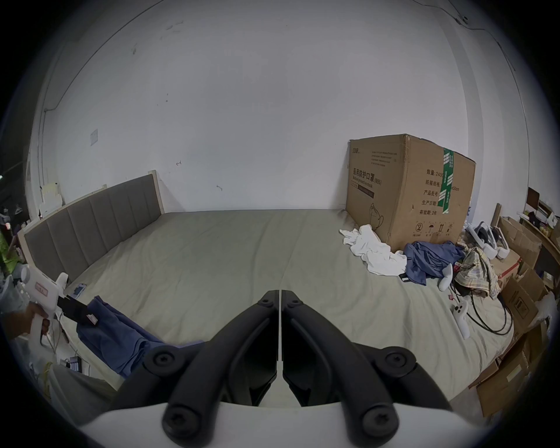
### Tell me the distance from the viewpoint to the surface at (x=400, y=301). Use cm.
38.4 cm

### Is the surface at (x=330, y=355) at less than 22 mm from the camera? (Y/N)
N

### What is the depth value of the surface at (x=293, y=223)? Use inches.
36.8 in

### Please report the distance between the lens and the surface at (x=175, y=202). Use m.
1.213 m

